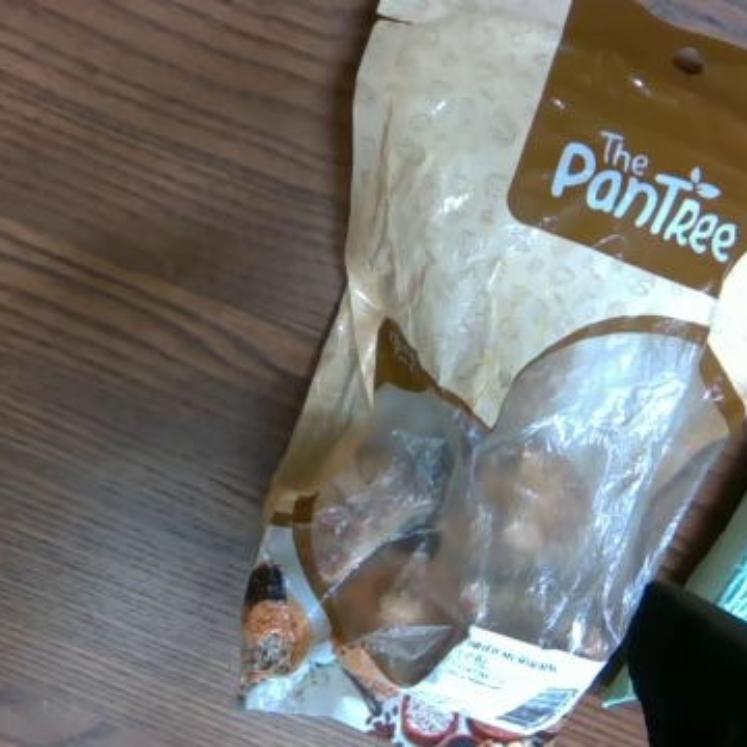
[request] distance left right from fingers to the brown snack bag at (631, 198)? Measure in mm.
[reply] 80 millimeters to the right
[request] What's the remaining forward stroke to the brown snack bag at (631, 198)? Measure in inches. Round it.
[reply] 4 inches
